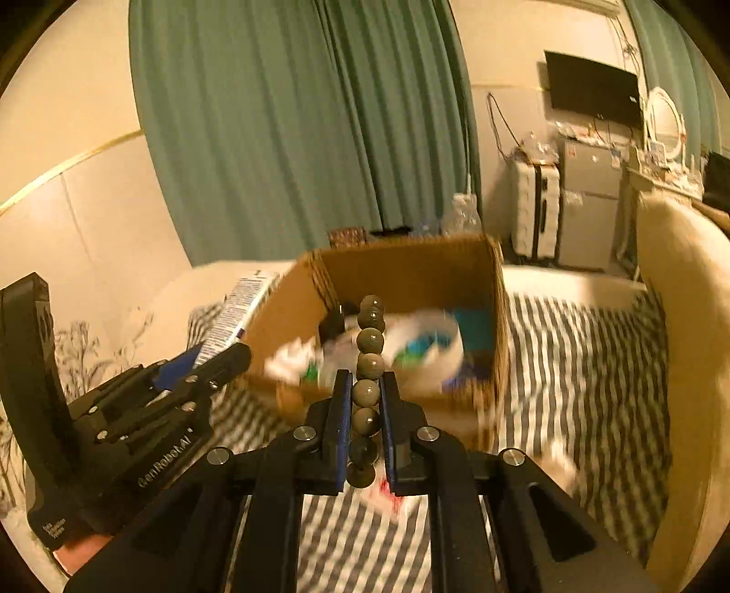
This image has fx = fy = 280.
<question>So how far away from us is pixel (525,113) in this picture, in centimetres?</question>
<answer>131.0 cm</answer>
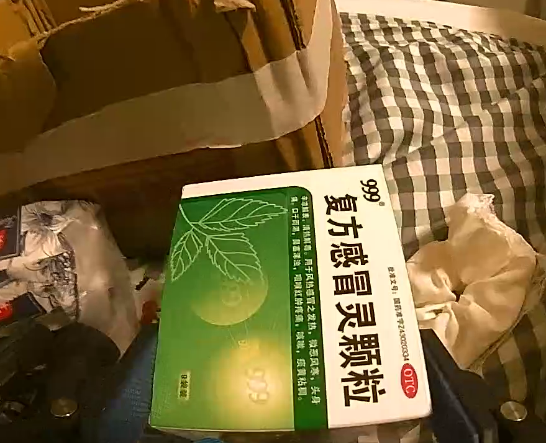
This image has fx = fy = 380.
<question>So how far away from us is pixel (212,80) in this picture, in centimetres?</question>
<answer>11.8 cm</answer>
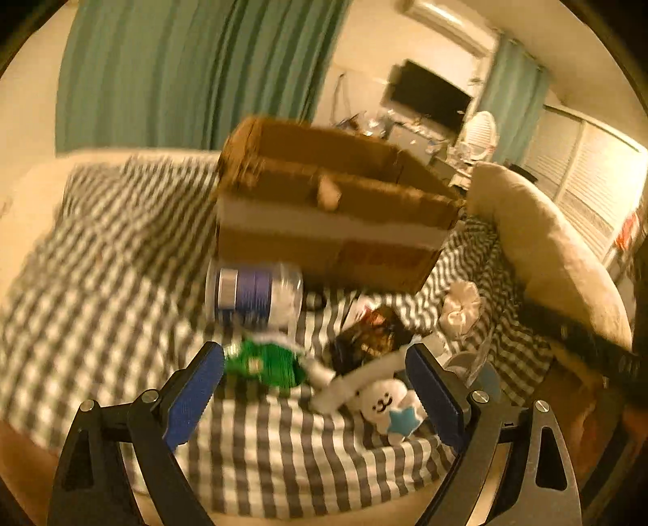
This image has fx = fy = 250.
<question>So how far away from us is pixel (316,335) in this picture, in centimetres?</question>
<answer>24.8 cm</answer>
